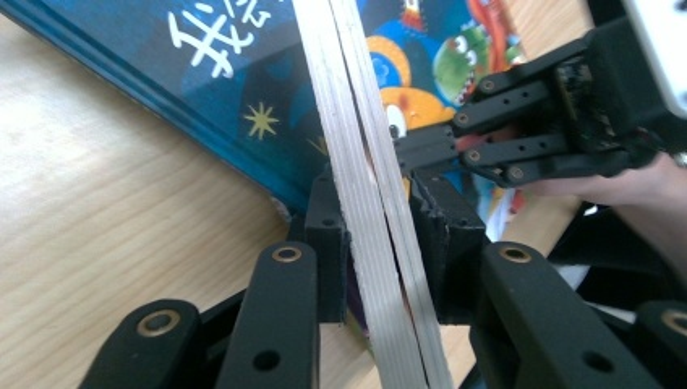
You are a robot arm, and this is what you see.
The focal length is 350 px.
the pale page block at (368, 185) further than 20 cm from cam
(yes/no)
no

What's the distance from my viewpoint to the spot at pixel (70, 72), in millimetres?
153 mm

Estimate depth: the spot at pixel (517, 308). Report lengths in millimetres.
58 mm

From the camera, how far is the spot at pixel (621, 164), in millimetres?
180 mm

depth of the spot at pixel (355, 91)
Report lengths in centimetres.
8.8 cm

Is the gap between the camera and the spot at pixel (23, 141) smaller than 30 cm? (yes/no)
yes

